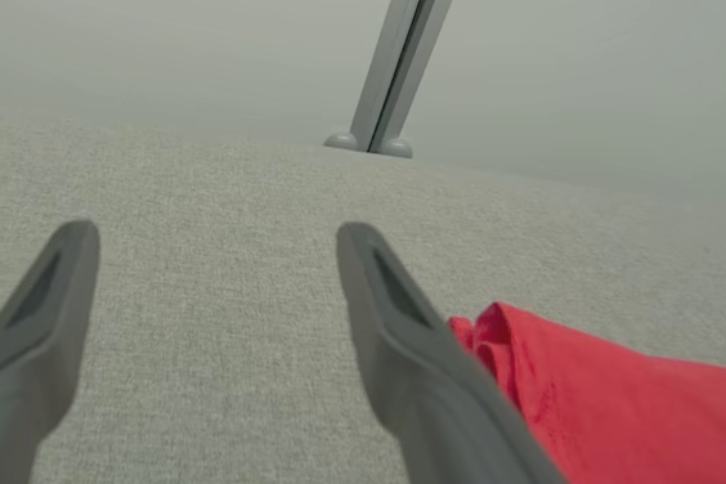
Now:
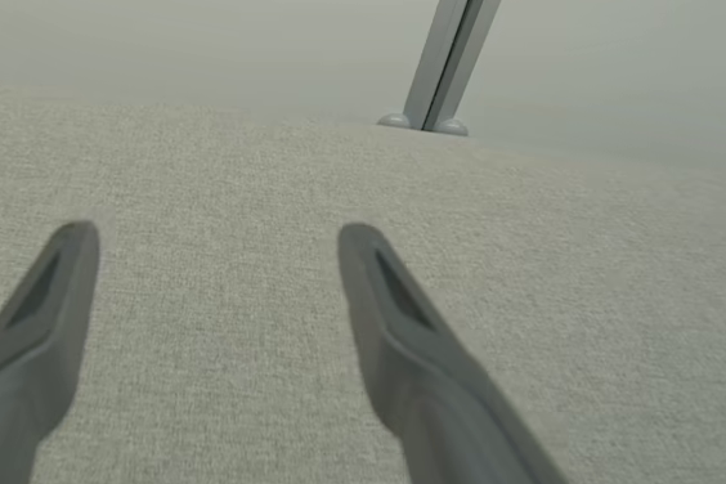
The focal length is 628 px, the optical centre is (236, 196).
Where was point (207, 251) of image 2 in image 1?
[129, 271]
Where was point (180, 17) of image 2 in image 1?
[130, 34]
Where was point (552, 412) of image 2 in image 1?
hidden
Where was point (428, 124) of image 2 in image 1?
[373, 144]
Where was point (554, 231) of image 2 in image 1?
[472, 251]
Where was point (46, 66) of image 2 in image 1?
out of view
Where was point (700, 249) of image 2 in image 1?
[612, 269]
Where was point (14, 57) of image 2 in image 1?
out of view
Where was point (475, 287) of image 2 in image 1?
hidden
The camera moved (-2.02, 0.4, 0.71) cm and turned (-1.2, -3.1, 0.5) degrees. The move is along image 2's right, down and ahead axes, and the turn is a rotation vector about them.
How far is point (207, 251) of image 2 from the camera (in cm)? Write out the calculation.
Match in image 1: (129, 271)
Lens distortion: small
Without the rotation = (129, 271) rotated by (1.2, 3.1, -0.5) degrees = (164, 258)
Shift in x = 164 − 207 = -43 px
Pixels from centre = 164 − 236 = -72 px
Depth = (focal length × move right − pixels from centre × move ahead) / shift = (628 × (-2.02) − (-72) × 0.71) / (-43) = (-1268.56 − (-51.12)) / (-43) = -1217.44 / (-43) = 28.3 cm
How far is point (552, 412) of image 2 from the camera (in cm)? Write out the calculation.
Match in image 1: hidden, so can't triangulate
Estimated depth ≈ 23.1 cm
